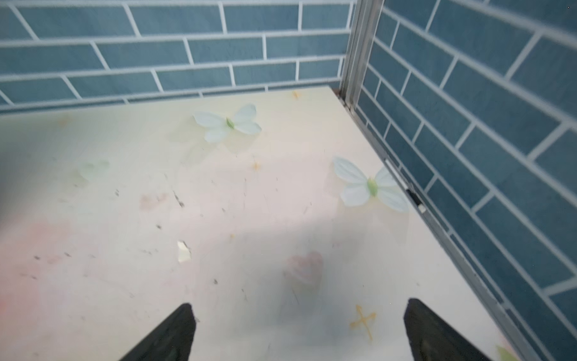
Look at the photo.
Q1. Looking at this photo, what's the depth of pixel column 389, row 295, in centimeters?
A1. 20.8 centimeters, roughly.

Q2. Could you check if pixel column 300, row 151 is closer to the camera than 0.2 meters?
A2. No

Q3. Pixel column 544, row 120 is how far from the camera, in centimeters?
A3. Its depth is about 19.1 centimeters.

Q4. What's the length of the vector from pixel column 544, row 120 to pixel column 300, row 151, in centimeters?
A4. I'd say 25.9 centimeters.

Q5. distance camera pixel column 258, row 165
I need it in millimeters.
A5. I'd estimate 313 millimeters.

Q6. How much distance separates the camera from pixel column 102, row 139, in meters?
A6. Maybe 0.335 meters.

